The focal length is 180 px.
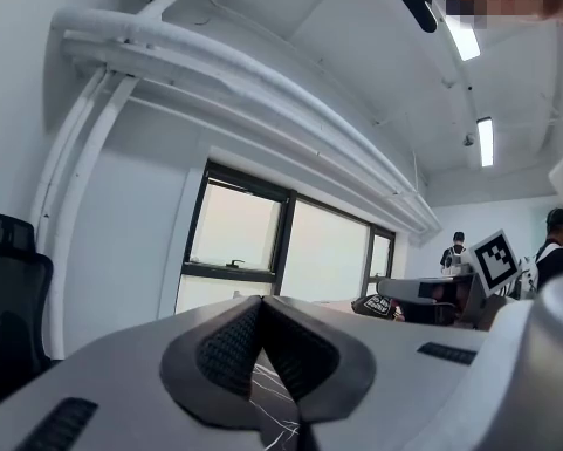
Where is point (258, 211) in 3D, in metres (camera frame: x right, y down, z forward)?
(-0.223, -0.134, 1.674)

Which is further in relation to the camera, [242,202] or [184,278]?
[242,202]

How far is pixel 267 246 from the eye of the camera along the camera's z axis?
1735 mm

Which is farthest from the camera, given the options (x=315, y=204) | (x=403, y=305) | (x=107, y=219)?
(x=315, y=204)

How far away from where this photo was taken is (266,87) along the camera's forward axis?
0.767 meters

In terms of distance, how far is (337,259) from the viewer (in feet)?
7.551

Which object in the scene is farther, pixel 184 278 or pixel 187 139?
pixel 184 278

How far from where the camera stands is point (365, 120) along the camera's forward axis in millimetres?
2124

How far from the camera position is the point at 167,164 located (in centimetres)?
92.6

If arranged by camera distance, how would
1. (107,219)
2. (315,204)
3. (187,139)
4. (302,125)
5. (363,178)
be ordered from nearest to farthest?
(107,219)
(187,139)
(302,125)
(363,178)
(315,204)

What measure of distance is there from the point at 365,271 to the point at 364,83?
263.3cm

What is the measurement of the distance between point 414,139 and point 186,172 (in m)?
3.502

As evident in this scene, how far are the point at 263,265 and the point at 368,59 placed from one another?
250.7 centimetres

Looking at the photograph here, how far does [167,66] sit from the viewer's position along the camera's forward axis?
1.971 ft

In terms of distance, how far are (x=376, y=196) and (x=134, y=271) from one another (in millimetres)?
2678

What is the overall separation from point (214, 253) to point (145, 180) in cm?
81.4

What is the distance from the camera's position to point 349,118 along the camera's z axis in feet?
6.179

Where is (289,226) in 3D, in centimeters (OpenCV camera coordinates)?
(8.2, 1.3, 176.4)

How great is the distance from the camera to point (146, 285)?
0.855 metres

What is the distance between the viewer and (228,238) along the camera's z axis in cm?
151.7

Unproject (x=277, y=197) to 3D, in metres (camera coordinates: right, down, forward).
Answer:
(-0.033, -0.276, 1.722)

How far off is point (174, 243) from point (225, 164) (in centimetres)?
80.0

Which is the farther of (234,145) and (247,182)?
(247,182)
